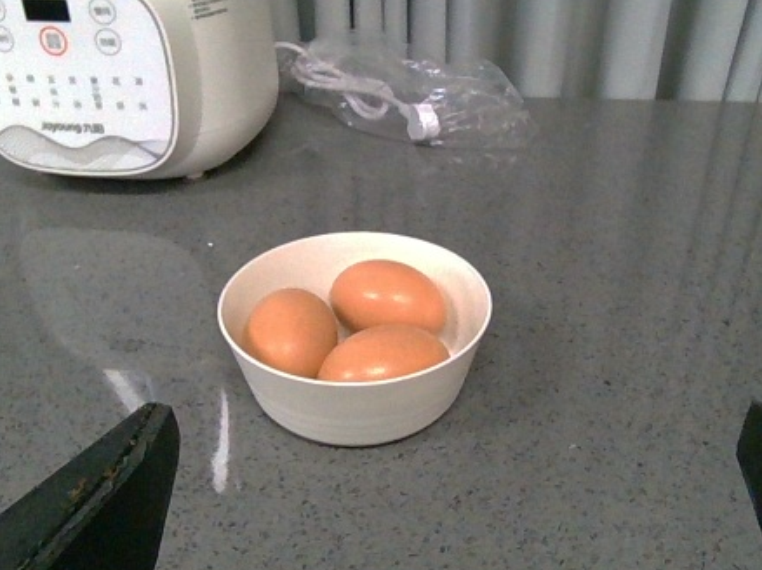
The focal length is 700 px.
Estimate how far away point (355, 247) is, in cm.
35.4
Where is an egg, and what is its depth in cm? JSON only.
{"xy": [289, 336], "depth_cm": 29.5}
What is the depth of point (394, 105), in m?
0.638
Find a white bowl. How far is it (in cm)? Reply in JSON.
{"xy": [381, 410], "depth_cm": 27.3}
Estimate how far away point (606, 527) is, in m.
0.257
